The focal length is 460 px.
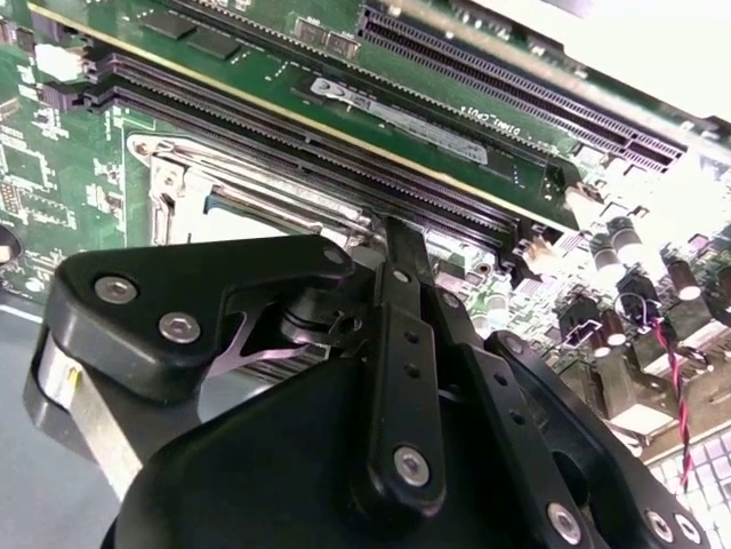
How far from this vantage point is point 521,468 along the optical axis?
0.228ft

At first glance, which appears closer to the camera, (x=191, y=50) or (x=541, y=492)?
(x=541, y=492)

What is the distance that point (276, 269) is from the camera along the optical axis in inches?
3.82

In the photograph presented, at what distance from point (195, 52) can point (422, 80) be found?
0.058 meters

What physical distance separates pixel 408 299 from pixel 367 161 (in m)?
0.050

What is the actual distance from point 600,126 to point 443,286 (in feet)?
0.236

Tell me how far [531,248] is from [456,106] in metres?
0.047

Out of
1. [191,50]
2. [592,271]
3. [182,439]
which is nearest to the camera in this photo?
[182,439]

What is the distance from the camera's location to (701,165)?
12.6cm

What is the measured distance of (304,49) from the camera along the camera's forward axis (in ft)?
0.400

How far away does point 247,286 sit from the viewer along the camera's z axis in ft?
0.291

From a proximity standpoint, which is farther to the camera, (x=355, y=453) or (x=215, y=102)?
(x=215, y=102)

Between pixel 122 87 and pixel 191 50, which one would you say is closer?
pixel 191 50

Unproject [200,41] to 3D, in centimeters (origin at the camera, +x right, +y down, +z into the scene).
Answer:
(-3.9, -5.5, 10.7)

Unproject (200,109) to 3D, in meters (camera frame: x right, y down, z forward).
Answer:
(-0.050, -0.050, 0.139)

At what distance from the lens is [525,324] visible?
0.587 feet

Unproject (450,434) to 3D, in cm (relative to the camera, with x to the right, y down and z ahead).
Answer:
(1.6, 2.9, 8.1)

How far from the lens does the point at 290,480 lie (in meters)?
0.061

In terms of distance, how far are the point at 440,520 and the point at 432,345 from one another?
1.34 inches

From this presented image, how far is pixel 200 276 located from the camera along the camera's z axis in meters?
0.084

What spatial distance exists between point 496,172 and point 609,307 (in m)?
0.085

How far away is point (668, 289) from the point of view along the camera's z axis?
0.507ft

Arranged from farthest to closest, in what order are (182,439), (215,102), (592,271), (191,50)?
1. (592,271)
2. (215,102)
3. (191,50)
4. (182,439)
